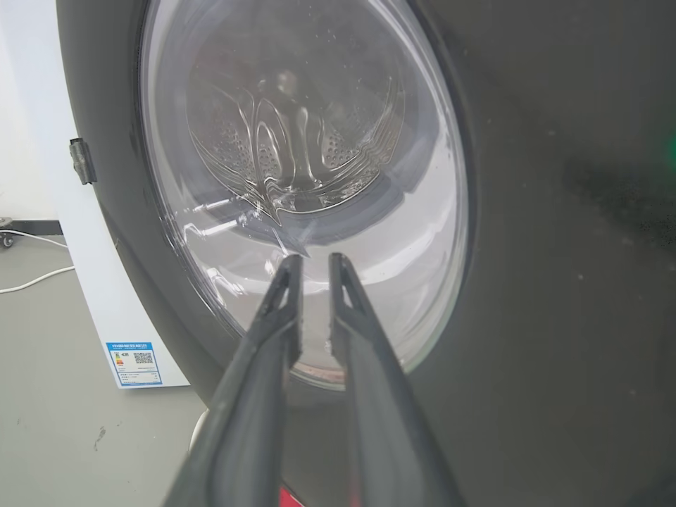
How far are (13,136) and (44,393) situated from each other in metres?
0.704

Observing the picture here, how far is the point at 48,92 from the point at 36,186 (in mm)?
826

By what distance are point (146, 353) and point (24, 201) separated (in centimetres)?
79.0

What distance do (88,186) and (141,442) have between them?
1.387ft

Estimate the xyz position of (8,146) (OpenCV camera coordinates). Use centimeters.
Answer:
(-89.0, -29.0, 85.8)

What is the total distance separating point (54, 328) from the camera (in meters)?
0.726

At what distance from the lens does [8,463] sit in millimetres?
494

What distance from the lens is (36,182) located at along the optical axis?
0.921 metres

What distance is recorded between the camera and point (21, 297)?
79.1 centimetres

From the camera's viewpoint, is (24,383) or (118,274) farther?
(24,383)

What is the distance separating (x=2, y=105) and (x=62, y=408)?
2.568ft

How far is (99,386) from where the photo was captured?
62.3 centimetres

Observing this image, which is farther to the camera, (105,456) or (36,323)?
(36,323)

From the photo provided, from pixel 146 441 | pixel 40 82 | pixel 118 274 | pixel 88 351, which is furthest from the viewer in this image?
pixel 88 351

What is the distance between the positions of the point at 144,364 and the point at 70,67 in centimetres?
45.3

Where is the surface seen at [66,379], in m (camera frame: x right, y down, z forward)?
(-0.518, 0.241, 0.629)

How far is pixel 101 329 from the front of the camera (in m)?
0.510

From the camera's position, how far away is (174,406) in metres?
0.607

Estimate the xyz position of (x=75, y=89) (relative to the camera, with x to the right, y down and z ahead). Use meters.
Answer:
(-0.251, -0.157, 0.309)

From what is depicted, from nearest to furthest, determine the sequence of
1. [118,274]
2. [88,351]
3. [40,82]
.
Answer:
[40,82] → [118,274] → [88,351]

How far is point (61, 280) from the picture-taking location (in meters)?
0.856

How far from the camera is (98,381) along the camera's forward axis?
2.077ft
